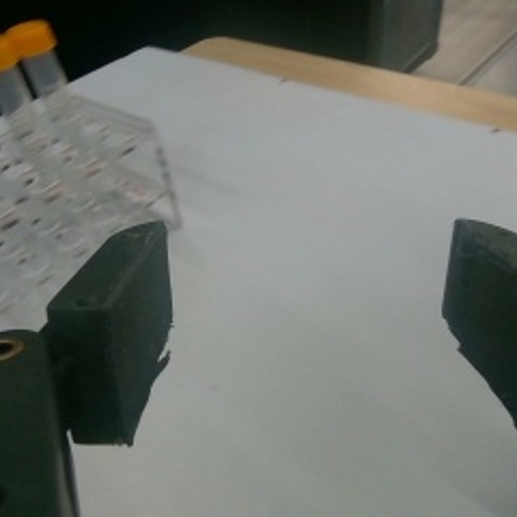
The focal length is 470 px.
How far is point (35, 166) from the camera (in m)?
0.24
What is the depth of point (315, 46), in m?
1.42
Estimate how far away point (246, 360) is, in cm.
22.8
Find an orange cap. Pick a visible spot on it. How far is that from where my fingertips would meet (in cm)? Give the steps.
Where the fingertips would meet: pixel (312, 285), depth ≈ 11.2 cm
Orange cap: pixel (29, 35), depth ≈ 23.6 cm
Forward = object depth - fingertip depth = 23.6 - 11.2 = 12.4 cm
Right of the fingertips ≈ -13.4 cm
Down from the fingertips ≈ -12.0 cm
Straight-line distance = sqrt(forward^2 + right^2 + down^2) = sqrt(12.4^2 + (-13.4)^2 + (-12.0)^2) = 21.8 cm
